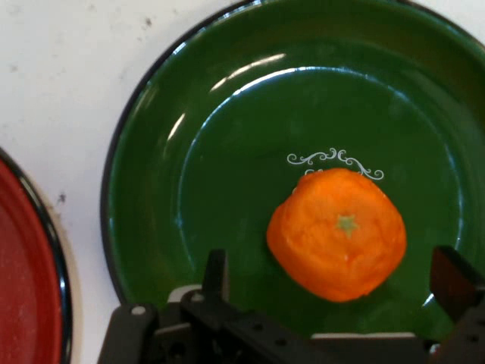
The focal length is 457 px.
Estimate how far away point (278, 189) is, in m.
0.256
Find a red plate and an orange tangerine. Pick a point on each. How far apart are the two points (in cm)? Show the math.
Red plate: at (26, 289), depth: about 24.1 cm
Orange tangerine: at (337, 230), depth: about 20.5 cm
Offset in the image plane: about 15.8 cm
Depth offset = 24.1 - 20.5 = 3.6 cm
Distance = sqrt(offset in the image plane^2 + depth offset^2) = sqrt(15.8^2 + 3.6^2) = 16.2 cm
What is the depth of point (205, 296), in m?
0.132
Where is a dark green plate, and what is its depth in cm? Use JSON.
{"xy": [227, 113], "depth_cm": 26.4}
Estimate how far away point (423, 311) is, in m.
0.243
